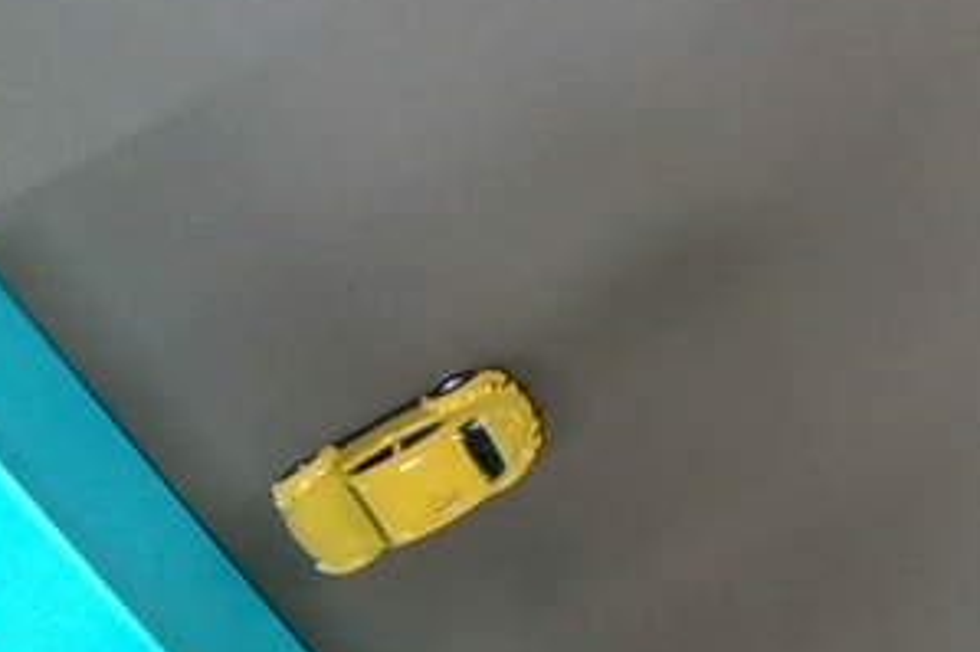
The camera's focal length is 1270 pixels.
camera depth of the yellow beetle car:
48.0 cm.
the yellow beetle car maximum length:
10.4 cm.
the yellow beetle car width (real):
4.7 cm.
